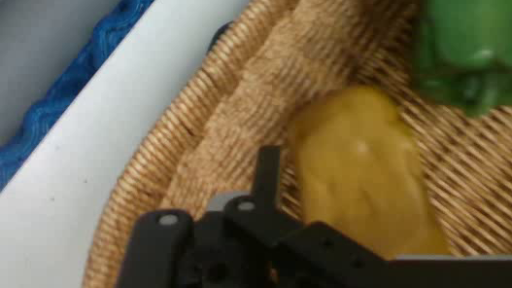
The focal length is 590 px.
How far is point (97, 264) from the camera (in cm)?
21.1
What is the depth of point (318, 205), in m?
0.228
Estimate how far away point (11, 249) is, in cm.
30.2
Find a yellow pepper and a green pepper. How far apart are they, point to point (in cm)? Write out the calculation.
Yellow pepper: at (360, 166), depth ≈ 22.8 cm
Green pepper: at (500, 5), depth ≈ 22.4 cm
Gap in the image plane ≈ 8.2 cm
Depth gap = 22.8 - 22.4 = 0.4 cm
Total distance = √(gap in the image plane² + depth gap²) = √(8.2² + 0.4²) = 8.2 cm
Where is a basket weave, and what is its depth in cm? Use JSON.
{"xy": [290, 39], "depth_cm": 26.0}
